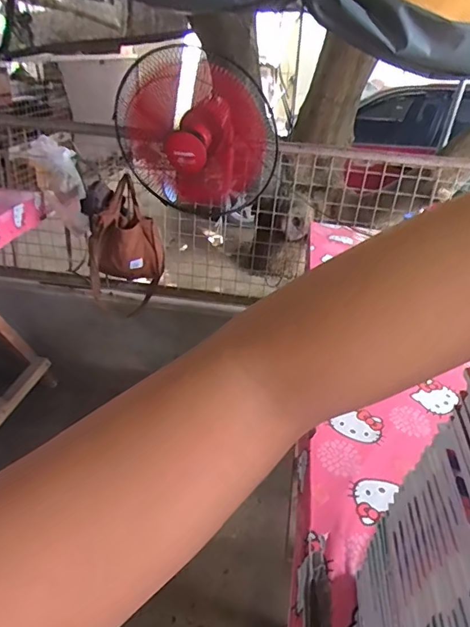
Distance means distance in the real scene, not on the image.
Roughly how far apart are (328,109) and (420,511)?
8.788 feet

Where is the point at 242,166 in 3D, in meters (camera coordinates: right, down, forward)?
(0.026, -0.483, 1.496)

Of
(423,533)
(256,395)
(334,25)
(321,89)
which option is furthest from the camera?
(321,89)

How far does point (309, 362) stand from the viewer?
0.189m

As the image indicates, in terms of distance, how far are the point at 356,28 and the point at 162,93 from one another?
665mm

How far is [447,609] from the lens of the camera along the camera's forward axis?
292 millimetres

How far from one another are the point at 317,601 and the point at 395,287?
16.46 inches

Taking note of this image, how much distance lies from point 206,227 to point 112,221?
0.332 meters

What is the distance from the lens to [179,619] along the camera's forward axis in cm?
120.5

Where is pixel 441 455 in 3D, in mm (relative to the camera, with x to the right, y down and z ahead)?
(165, 113, 356)

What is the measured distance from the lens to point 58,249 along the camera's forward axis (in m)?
1.814

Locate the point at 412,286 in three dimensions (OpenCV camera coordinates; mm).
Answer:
(69, -11, 176)

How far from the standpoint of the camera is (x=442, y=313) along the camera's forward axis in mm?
172

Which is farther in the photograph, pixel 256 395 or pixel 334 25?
pixel 334 25

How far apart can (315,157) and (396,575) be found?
133.3 centimetres

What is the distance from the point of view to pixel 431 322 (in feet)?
0.572

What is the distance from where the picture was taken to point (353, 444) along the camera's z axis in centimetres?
65.9

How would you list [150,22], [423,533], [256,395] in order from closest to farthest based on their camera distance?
[256,395], [423,533], [150,22]

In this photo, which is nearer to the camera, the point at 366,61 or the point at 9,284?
the point at 9,284

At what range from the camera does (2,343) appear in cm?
162.7

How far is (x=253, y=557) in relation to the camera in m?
1.381

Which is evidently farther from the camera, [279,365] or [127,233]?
[127,233]

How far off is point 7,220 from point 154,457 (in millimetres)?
1465
